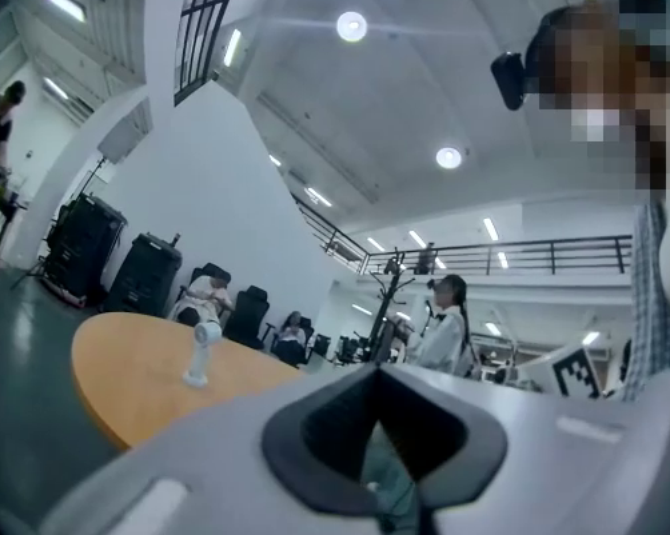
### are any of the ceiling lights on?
Yes, several of the ceiling lights are lit.

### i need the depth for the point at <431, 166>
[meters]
4.10

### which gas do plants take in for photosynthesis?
Carbon dioxide

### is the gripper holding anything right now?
No, I can't see anything held in the gripper.

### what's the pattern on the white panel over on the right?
It has a blocky black-and-white square marker, like a fiducial tag.

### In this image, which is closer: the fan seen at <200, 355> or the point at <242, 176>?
fan seen at <200, 355>

